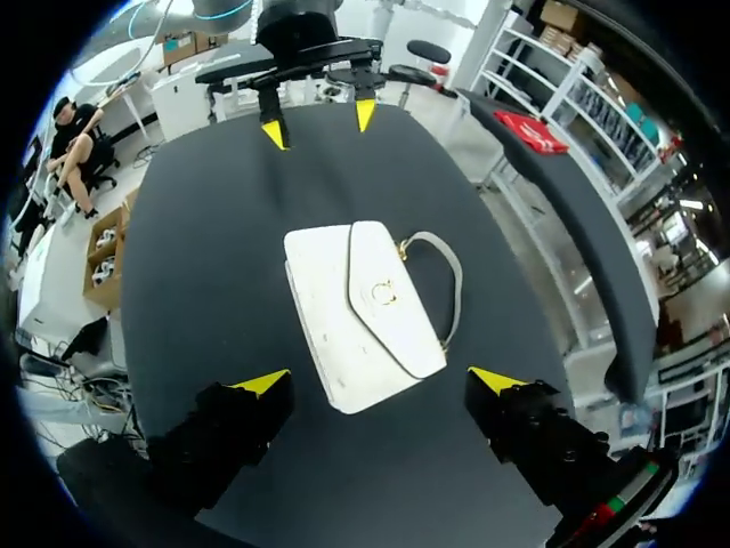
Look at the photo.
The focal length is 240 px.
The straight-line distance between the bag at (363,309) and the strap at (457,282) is 17.8 cm.
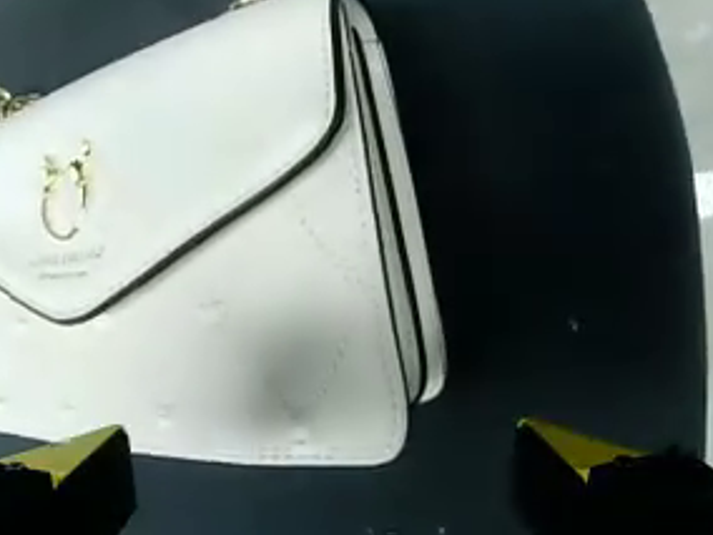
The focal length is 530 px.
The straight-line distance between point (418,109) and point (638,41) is 8.2 cm.
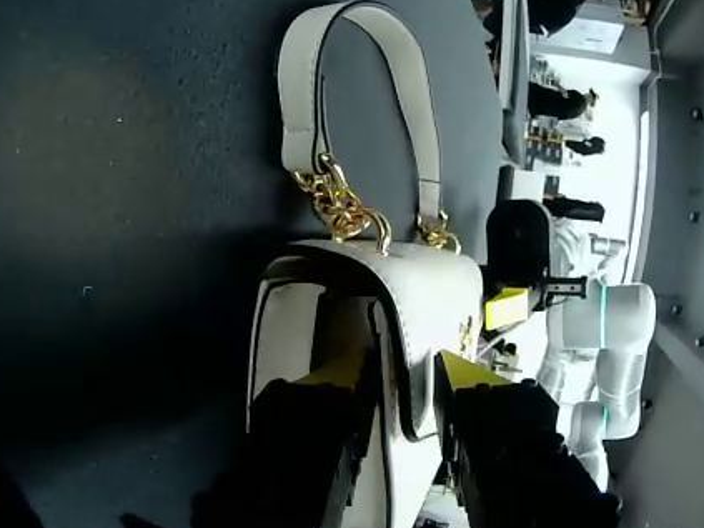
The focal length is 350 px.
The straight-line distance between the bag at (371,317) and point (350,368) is 1.8 cm.
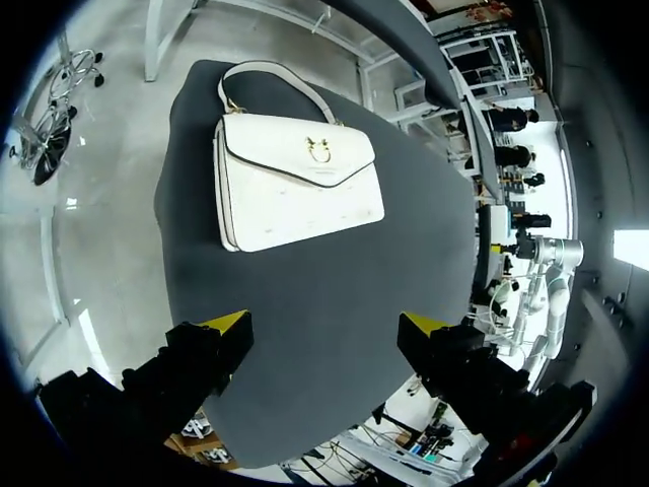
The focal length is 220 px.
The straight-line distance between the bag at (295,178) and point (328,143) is 6.1 cm.
